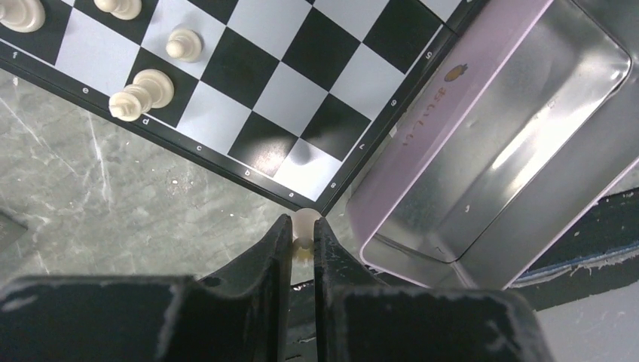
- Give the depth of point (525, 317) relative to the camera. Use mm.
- 32 mm.
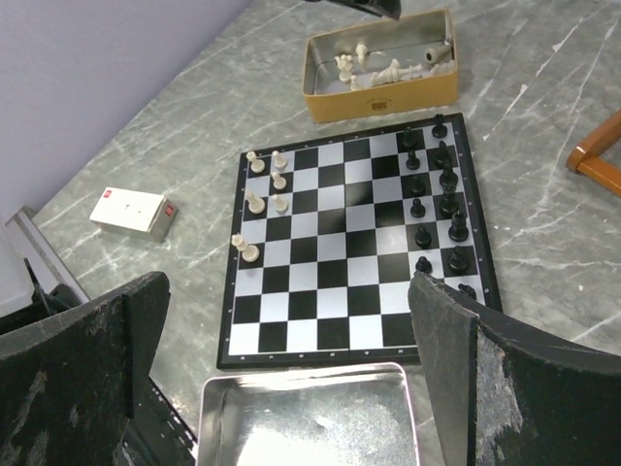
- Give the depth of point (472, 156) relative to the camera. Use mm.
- 462 mm.
